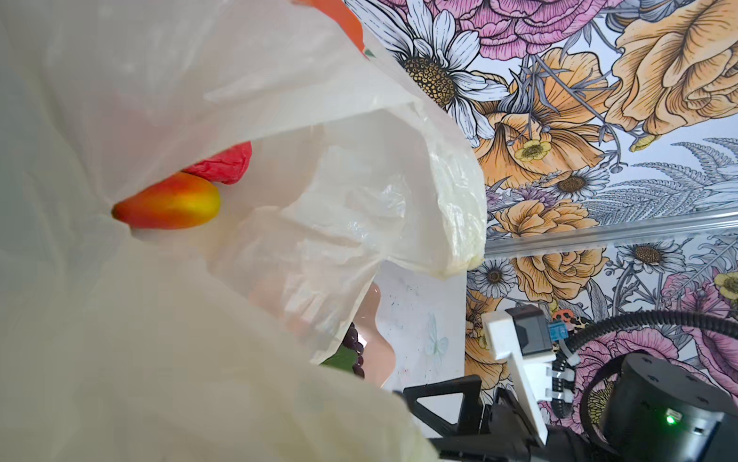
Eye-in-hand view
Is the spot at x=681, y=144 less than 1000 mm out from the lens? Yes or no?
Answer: yes
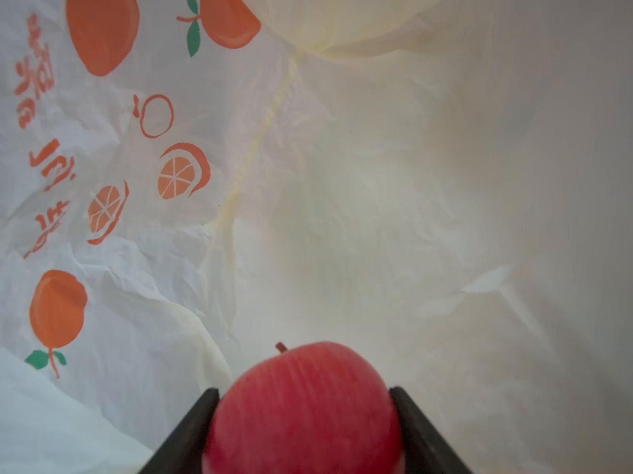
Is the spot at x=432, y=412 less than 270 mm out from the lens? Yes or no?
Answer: yes
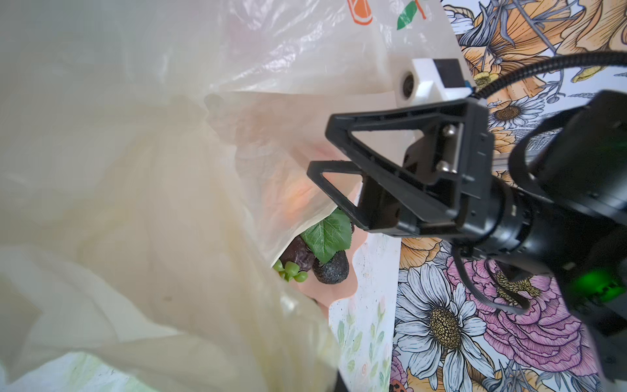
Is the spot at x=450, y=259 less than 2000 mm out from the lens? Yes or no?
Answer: yes
